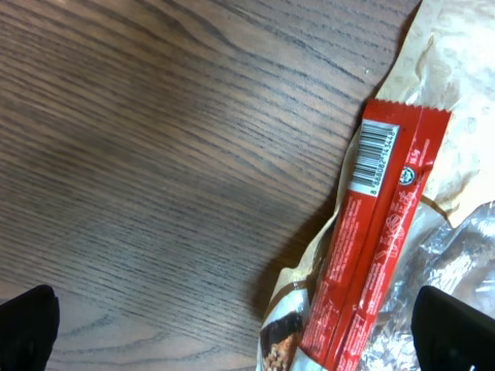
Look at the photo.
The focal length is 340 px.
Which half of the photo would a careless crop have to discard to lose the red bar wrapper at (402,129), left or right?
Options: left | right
right
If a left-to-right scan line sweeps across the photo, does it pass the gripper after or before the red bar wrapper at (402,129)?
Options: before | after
before
